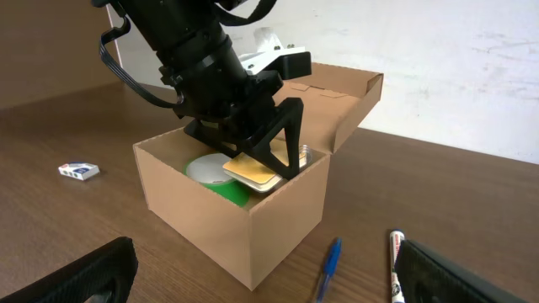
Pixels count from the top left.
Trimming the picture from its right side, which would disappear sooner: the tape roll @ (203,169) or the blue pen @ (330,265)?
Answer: the blue pen
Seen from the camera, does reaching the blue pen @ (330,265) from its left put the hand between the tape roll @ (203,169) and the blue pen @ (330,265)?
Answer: yes
